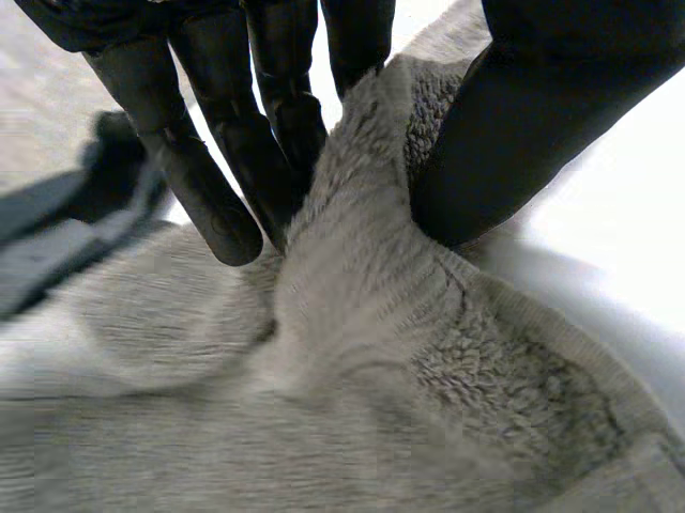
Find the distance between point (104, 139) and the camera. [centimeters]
35.7cm.

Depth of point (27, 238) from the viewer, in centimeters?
30.5cm.

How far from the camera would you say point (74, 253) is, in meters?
0.309m.

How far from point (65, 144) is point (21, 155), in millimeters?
50mm.

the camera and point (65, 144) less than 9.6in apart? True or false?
False.

